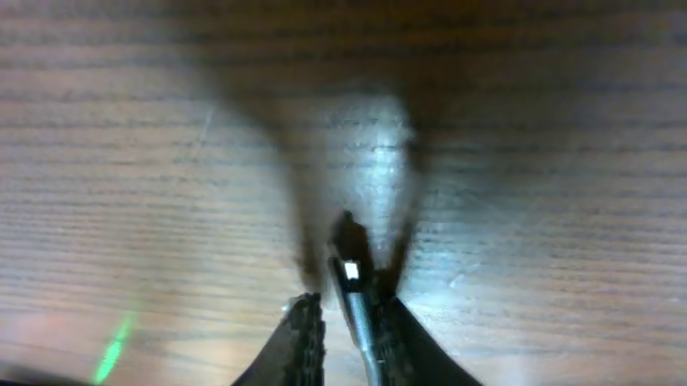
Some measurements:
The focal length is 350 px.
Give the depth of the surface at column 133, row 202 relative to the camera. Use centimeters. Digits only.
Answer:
7.4
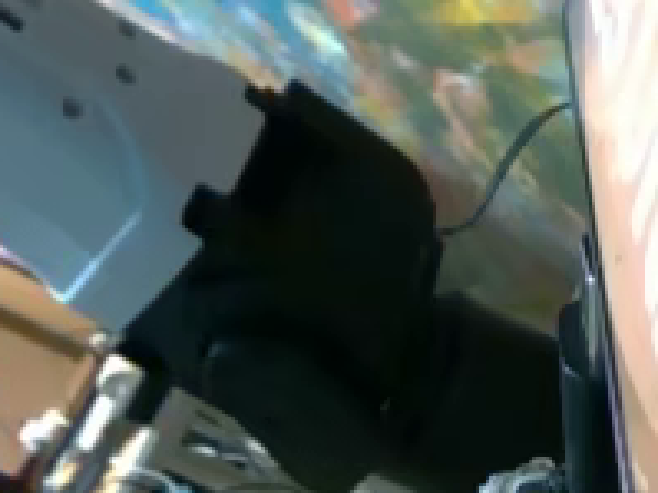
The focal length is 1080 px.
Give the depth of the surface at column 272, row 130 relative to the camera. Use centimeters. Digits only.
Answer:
30.8
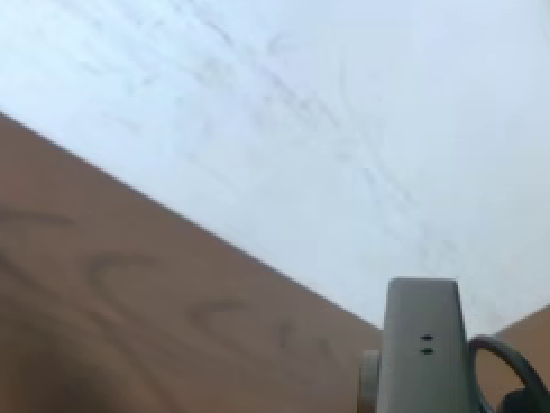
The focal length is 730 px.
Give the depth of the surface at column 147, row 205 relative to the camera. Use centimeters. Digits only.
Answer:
61.6
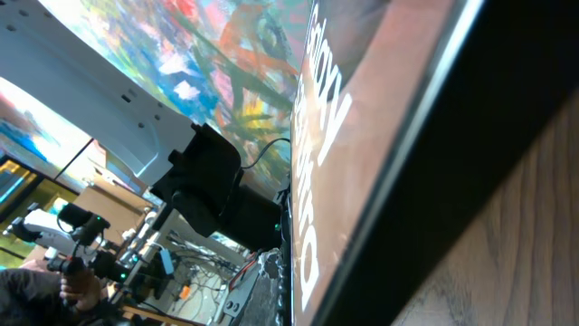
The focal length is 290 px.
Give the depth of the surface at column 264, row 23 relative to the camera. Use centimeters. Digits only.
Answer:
81.4
